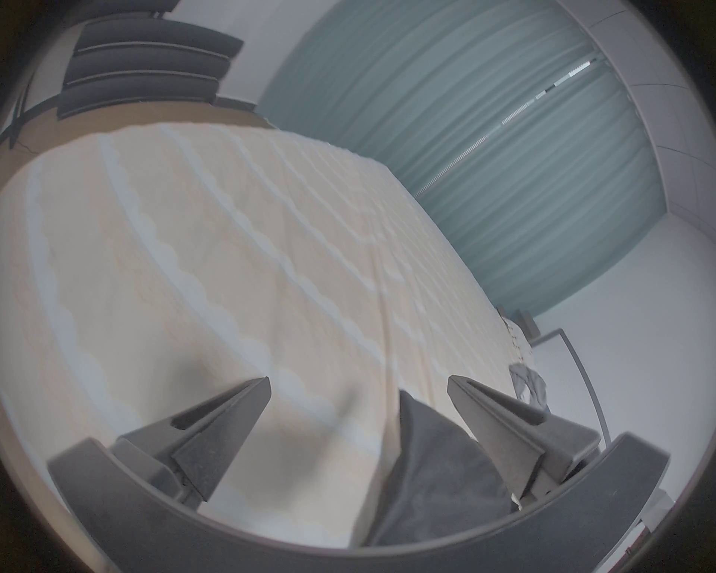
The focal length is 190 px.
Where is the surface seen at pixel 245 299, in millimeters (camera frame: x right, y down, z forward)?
(-74, 8, 119)

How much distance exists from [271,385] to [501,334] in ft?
4.022

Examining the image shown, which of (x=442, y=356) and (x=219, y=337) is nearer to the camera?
(x=219, y=337)

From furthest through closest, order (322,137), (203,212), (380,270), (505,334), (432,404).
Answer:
(322,137) → (505,334) → (380,270) → (432,404) → (203,212)

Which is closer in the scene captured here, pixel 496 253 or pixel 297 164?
pixel 297 164

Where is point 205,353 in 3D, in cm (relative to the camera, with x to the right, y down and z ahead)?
(-8.3, 3.6, 8.6)

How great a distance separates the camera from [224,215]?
0.451 ft

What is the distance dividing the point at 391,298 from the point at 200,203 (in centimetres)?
23.3

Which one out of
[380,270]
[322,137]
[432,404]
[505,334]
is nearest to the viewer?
[432,404]

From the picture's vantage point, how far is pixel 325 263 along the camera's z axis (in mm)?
199

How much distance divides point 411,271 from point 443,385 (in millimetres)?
213

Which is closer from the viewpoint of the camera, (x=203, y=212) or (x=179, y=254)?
(x=179, y=254)

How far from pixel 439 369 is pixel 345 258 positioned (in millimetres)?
204

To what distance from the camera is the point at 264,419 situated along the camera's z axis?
89 millimetres

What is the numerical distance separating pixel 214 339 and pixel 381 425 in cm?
13.9

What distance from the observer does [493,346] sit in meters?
0.617

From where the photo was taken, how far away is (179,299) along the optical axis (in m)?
0.088

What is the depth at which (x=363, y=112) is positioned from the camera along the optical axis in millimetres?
1138

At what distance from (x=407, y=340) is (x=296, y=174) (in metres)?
0.278

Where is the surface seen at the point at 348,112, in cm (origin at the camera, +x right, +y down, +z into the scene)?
(-5.9, -132.8, 116.6)

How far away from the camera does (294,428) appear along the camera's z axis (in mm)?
97

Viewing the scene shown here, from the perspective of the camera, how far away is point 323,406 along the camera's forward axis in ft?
0.383

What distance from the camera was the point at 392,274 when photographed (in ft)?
0.974
